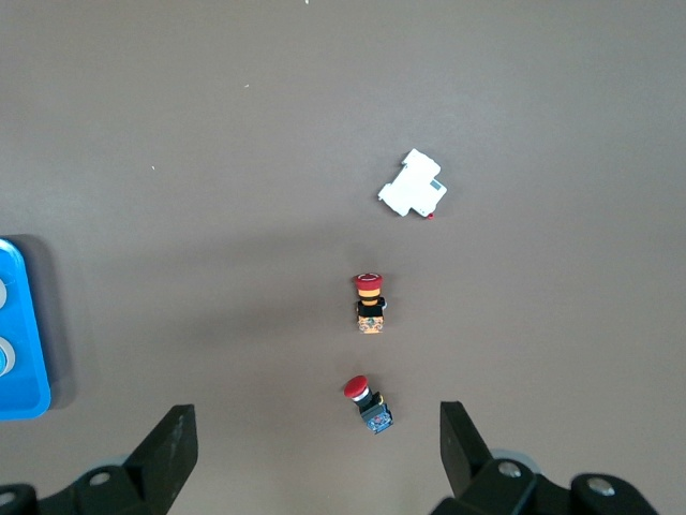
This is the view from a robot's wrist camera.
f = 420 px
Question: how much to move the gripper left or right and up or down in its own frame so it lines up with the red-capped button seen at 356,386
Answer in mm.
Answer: right by 30 mm, down by 169 mm

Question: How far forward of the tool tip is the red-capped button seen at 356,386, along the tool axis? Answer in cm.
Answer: roughly 41 cm

